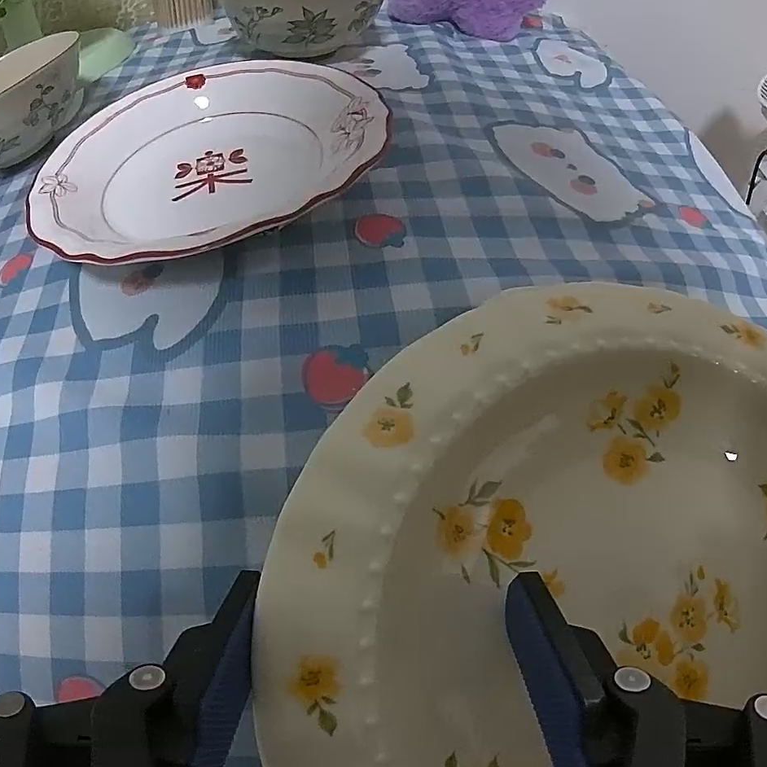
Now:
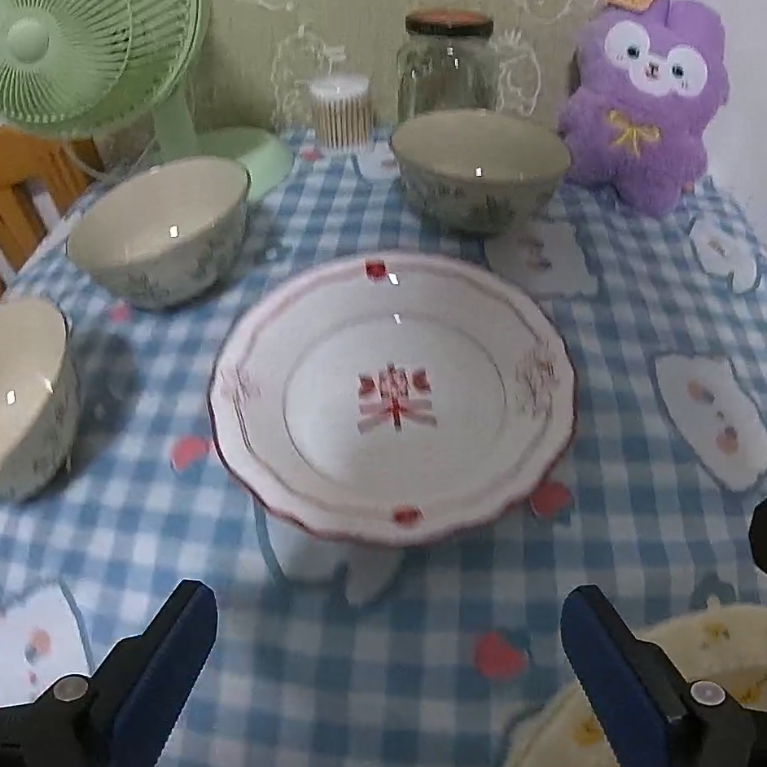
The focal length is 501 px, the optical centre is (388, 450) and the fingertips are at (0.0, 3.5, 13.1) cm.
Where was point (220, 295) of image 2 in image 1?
[56, 148]
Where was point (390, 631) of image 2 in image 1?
[203, 365]
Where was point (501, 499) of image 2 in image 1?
[304, 198]
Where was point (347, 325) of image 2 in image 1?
[168, 130]
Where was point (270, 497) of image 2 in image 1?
[71, 247]
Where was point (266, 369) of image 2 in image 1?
[85, 171]
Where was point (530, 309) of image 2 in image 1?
[342, 78]
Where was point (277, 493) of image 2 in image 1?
[78, 244]
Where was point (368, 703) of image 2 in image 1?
[179, 441]
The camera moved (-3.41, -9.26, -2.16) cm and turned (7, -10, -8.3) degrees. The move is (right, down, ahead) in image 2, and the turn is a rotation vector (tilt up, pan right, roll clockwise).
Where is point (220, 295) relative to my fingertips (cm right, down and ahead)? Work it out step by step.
Same point in image 1: (56, 148)
Lens distortion: too large to triangulate
Estimated depth ≈ 31.4 cm
Right of the camera ≈ -11.4 cm
Down from the camera ≈ -10.5 cm
Offset = (right, down, depth) - fingertips = (-11.4, -10.5, 31.4) - (0.0, 3.5, 13.1) = (-11.4, -14.0, 18.3) cm
Would the fingertips close on that exact spot? no
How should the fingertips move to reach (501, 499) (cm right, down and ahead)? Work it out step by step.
Same point in image 1: (304, 198)
Lens distortion: too large to triangulate
Estimated depth ≈ 19.9 cm
Right of the camera = (x - centre x) · depth / focal length = (501 - 388) · 19.9 / 501 = 4.5 cm
Down from the camera = (y - centre y) · depth / focal length = (499 - 450) · 19.9 / 501 = 1.9 cm
Offset = (right, down, depth) - fingertips = (4.5, 1.9, 19.9) - (0.0, 3.5, 13.1) = (4.5, -1.6, 6.8) cm
Would the fingertips close on that exact spot? no
